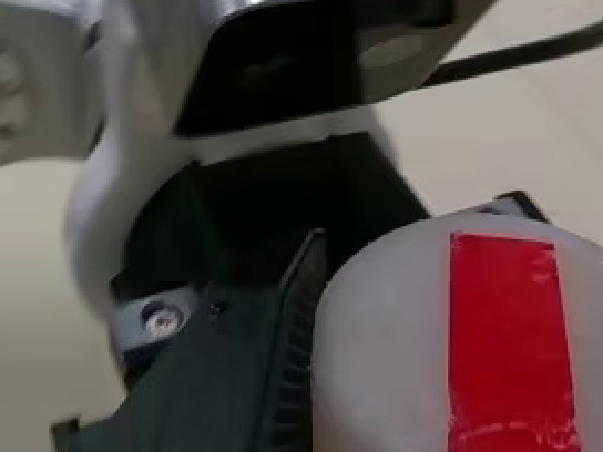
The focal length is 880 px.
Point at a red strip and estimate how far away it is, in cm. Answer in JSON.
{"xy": [515, 446], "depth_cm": 7.7}
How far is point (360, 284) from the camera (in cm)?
9.1
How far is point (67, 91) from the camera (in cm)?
19.7
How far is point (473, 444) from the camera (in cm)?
7.7
